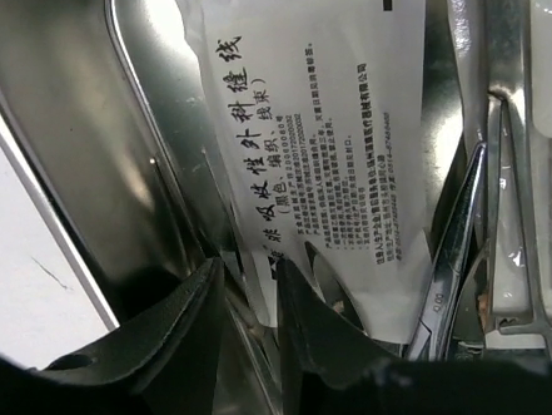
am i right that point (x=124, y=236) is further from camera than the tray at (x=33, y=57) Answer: yes
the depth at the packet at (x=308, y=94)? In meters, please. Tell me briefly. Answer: From the viewpoint of this photo, the packet at (x=308, y=94) is 0.115 m away.
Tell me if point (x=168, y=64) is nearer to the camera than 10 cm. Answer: no
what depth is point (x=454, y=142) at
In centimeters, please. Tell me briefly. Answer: From the viewpoint of this photo, point (x=454, y=142) is 11.4 cm away.
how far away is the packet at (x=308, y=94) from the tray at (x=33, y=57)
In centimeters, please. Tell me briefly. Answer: Measured in 3D, the distance from the tray at (x=33, y=57) to the packet at (x=308, y=94) is 6.1 cm.
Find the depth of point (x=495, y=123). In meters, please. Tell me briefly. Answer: Along the camera's viewing axis, point (x=495, y=123) is 0.109 m out.
